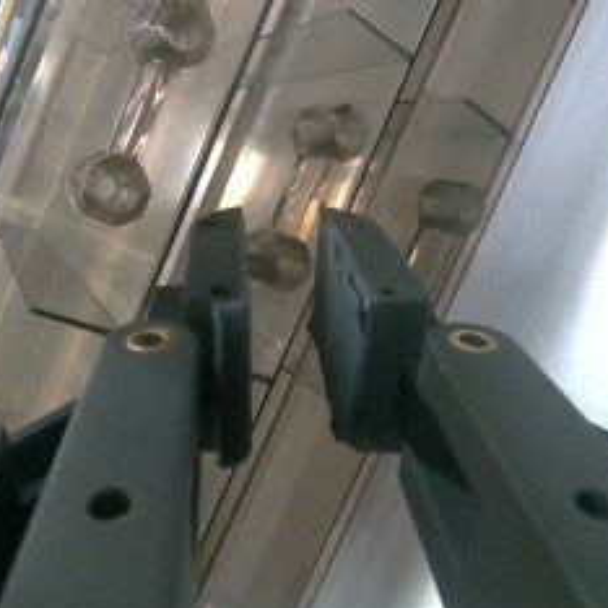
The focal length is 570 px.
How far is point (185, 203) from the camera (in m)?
0.094
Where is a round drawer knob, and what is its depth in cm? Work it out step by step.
Location: (276, 263)
Edge pixels: (279, 232), (279, 289)
Span in pixels = 289 − 232 = 57 px
Actual span ≈ 1.0 cm
Depth = focal length × actual span ÷ span in pixels = 570 × 1.0 ÷ 57 = 10.0 cm
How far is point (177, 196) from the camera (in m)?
0.095
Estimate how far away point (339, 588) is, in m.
0.134
